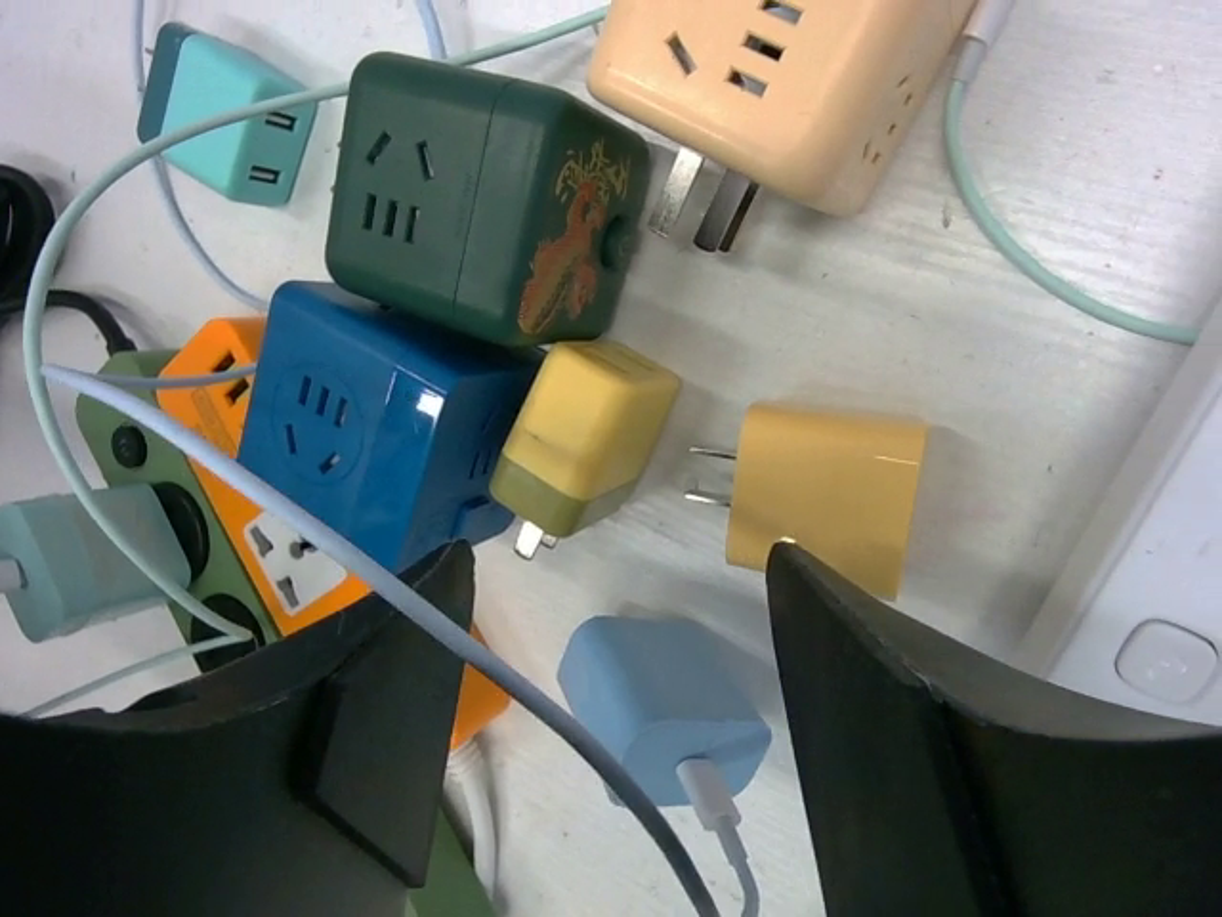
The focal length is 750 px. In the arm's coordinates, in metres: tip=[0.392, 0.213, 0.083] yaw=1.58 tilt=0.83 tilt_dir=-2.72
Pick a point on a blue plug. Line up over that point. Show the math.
Blue plug: at (379, 419)
Spot straight below the gripper: (719, 505)
Gap right in the picture ≈ -0.068 m
Gap up in the picture ≈ 0.026 m
Picture right, in the arm's axes = (cos(yaw), sin(yaw)) = (cos(1.58), sin(1.58)) = (-0.009, 1.000)
Picture up, in the arm's axes = (-sin(yaw), cos(yaw)) = (-1.000, -0.009)
Move = gap right × picture right + gap up × picture up = -0.068 × (-0.009, 1.000) + 0.026 × (-1.000, -0.009) = (-0.025, -0.068) m
Target = tip + move = (0.392, 0.213) + (-0.025, -0.068) = (0.367, 0.145) m
Distance to move = √((-0.025)² + (-0.068)²) = 0.072 m
Lined up already (within 0.02 m)? 0.072 ≥ 0.02, so no
